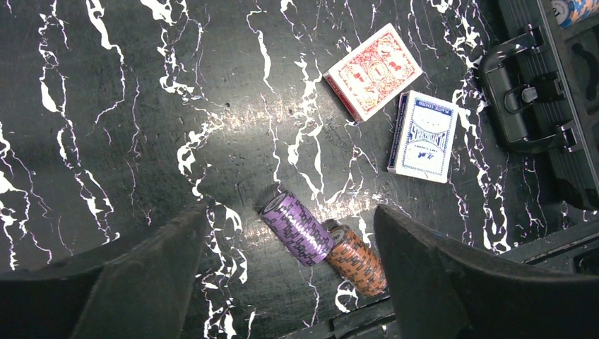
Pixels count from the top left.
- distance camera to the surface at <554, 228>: 0.408 metres
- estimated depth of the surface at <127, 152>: 0.280 metres
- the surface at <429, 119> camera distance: 0.336 metres
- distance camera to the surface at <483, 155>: 0.377 metres
